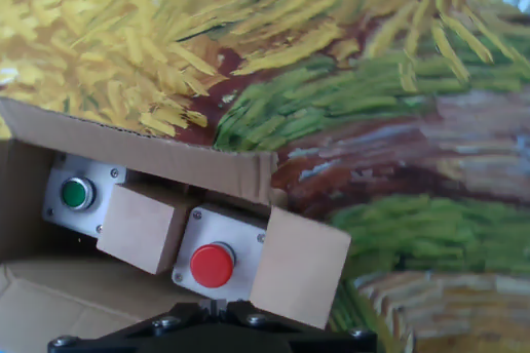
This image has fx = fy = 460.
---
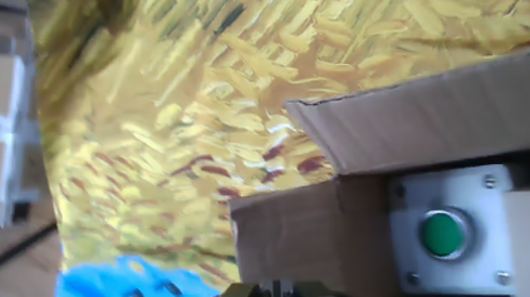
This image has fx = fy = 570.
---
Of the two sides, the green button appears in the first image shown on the left.
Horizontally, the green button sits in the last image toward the right.
